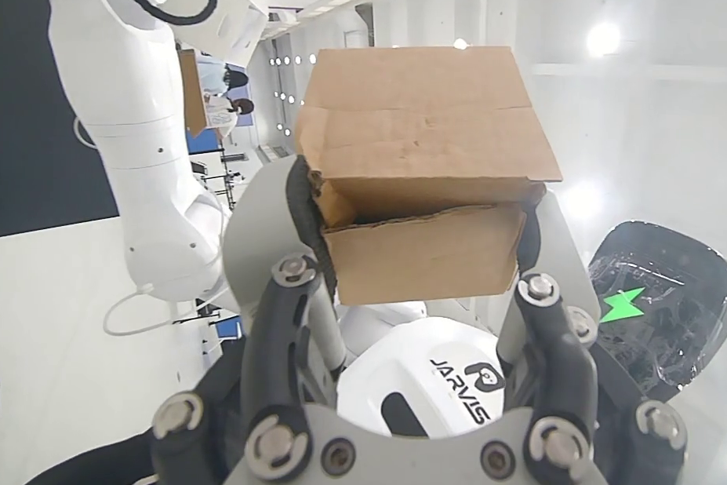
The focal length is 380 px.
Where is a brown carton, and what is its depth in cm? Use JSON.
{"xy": [427, 152], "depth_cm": 11.3}
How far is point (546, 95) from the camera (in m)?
6.731
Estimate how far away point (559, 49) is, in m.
6.383
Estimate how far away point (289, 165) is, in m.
0.109
